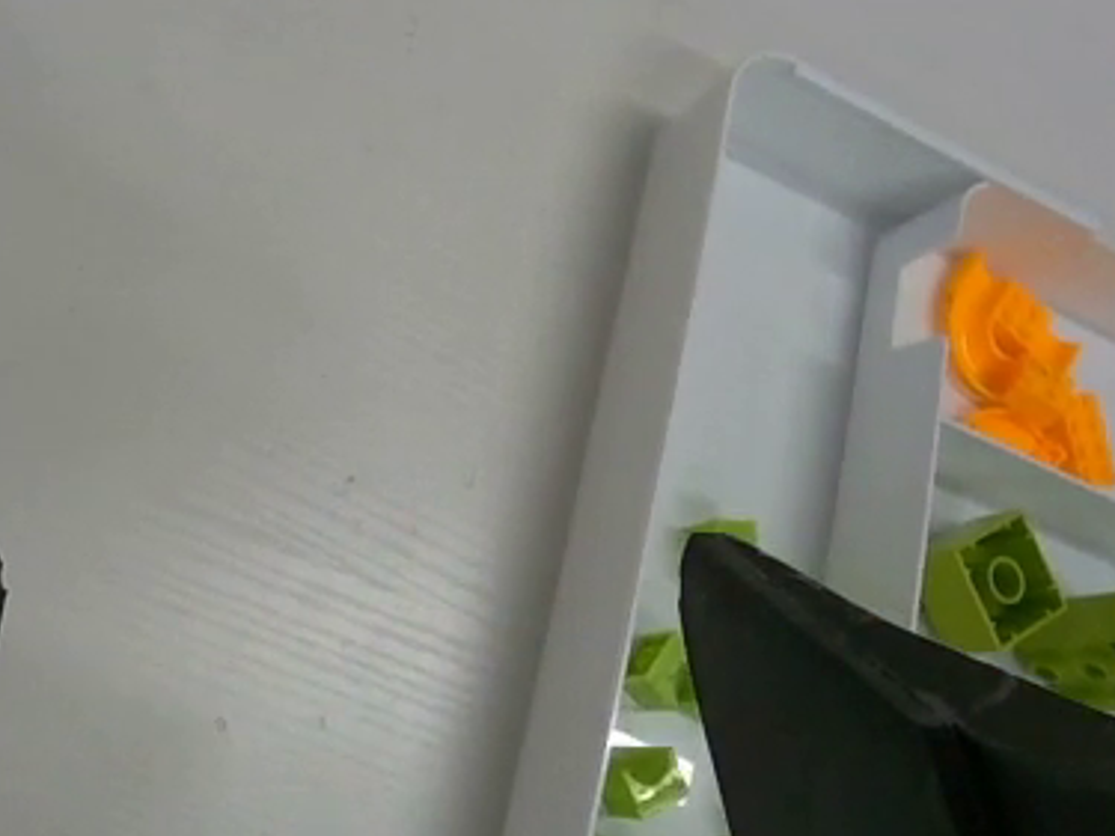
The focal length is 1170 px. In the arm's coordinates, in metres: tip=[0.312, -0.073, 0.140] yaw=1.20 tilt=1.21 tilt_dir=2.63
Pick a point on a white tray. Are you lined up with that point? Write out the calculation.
White tray: pixel (798, 221)
Going straight down, the gripper lands at: (182, 658)
Error right in the picture: about 0.186 m
Error up in the picture: about 0.140 m
Picture right, in the arm's axes = (cos(yaw), sin(yaw)) = (cos(1.20), sin(1.20)) = (0.362, 0.932)
Picture up, in the arm's axes = (-sin(yaw), cos(yaw)) = (-0.932, 0.362)
Move = error right * picture right + error up * picture up = 0.186 * (0.362, 0.932) + 0.140 * (-0.932, 0.362) = (-0.063, 0.224) m
New position = tip + move = (0.312, -0.073) + (-0.063, 0.224) = (0.249, 0.151) m
Distance to move = sqrt((-0.063)^2 + 0.224^2) = 0.233 m
Lined up (within 0.02 m)? 0.233 >= 0.02, so no
